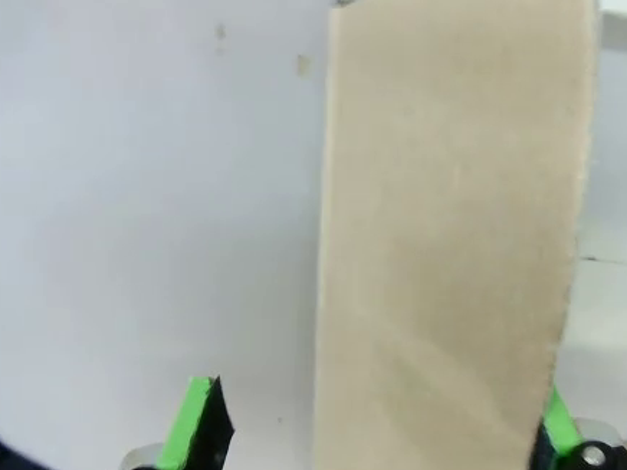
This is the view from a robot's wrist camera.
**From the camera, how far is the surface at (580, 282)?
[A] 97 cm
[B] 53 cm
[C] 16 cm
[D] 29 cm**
[D] 29 cm

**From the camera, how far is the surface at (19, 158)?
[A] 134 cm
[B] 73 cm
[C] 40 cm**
[C] 40 cm

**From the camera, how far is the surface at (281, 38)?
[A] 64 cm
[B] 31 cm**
[B] 31 cm

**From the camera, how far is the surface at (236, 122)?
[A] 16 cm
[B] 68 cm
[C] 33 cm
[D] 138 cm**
[C] 33 cm

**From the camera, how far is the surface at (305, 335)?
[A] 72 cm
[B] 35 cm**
[B] 35 cm

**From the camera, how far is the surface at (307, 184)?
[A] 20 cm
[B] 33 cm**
[B] 33 cm

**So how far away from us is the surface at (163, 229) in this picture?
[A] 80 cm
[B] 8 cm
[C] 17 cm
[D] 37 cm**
[D] 37 cm

